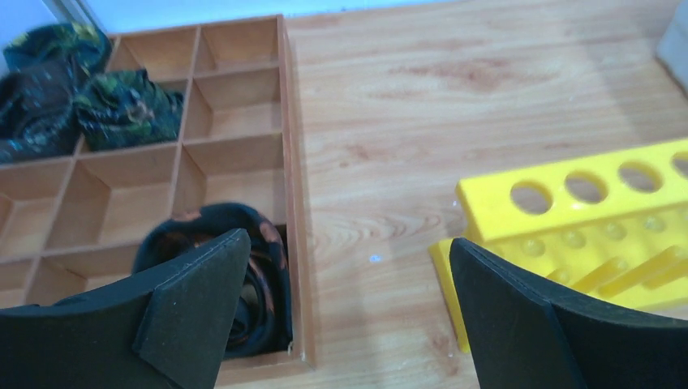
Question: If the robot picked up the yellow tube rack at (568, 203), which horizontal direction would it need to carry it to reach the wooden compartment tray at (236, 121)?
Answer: Left

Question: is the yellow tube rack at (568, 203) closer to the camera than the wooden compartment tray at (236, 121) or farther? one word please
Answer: Closer

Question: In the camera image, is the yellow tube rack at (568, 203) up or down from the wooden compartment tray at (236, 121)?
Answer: Down

